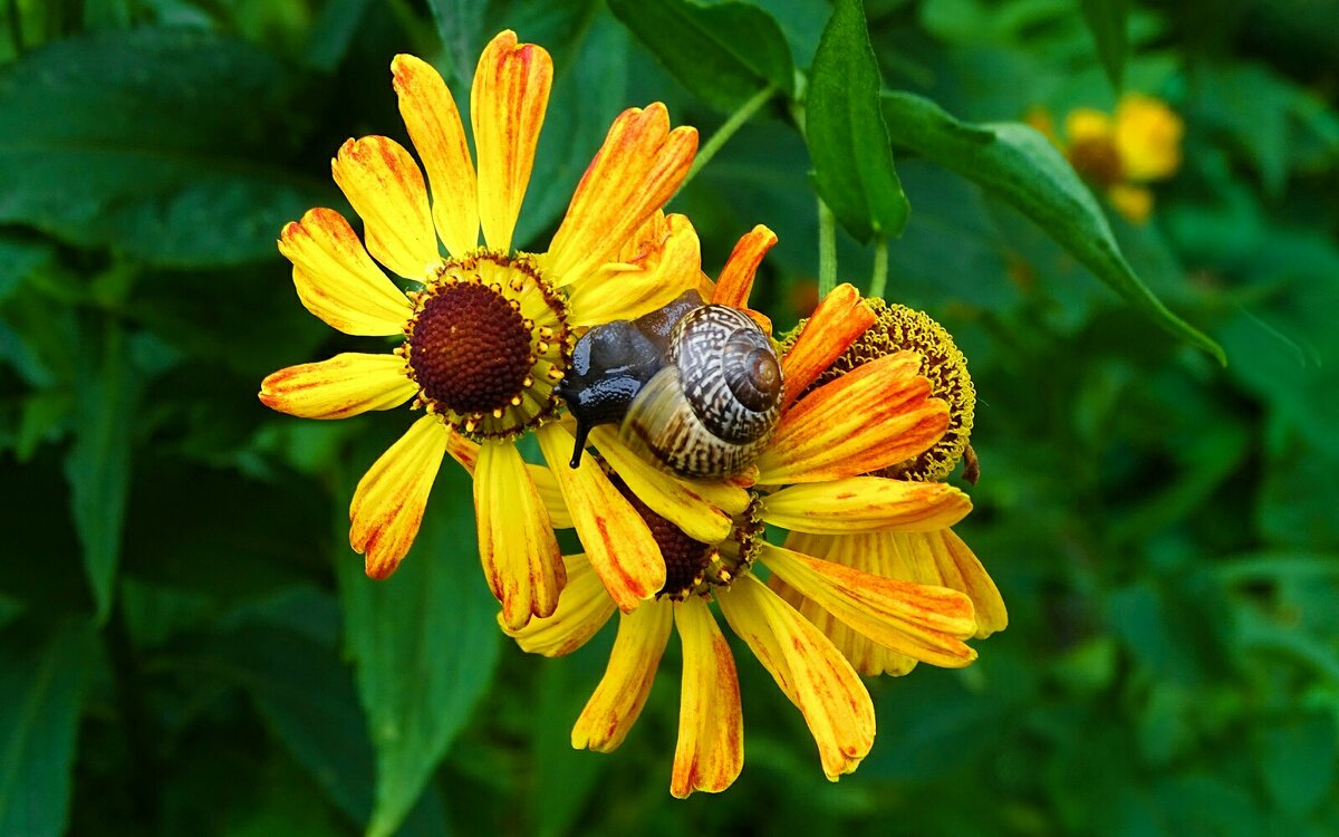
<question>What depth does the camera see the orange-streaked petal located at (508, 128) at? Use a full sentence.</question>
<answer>The orange-streaked petal located at (508, 128) lies at roughly 19.2 cm from the camera.</answer>
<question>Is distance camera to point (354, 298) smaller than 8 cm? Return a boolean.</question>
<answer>False</answer>
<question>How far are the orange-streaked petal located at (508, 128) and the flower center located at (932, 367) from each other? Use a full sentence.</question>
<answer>Taking depth into account, the orange-streaked petal located at (508, 128) and the flower center located at (932, 367) are 4.9 cm apart.</answer>
